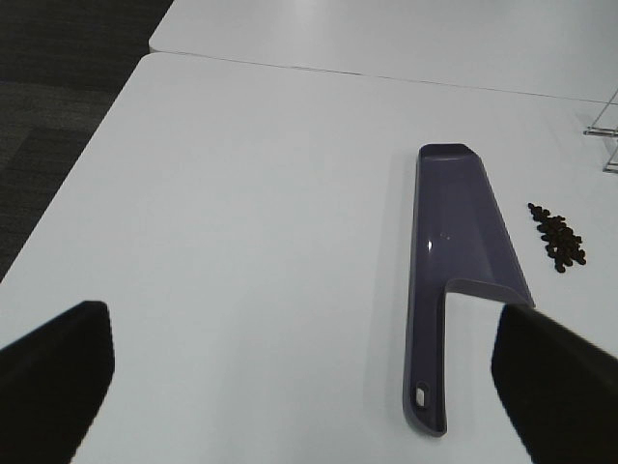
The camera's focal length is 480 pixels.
Operator: Which one's further back, point (334, 171) or point (461, 330)?
Robot: The more distant is point (334, 171).
Operator: is point (462, 89) behind the dustpan near (454, 222) depth-wise
Answer yes or no.
Robot: Yes.
Operator: What distance separates point (296, 340) from the dustpan near (454, 222)?
Robot: Somewhere around 21.0 cm.
Operator: Guess how far point (60, 130) is from the lens.
Robot: Around 171.0 cm.
Operator: How much more distant than point (296, 340) is point (15, 198)?
Robot: Approximately 109.8 cm.
Operator: What distance separates point (591, 156) from the camera?
Robot: About 58.4 cm.
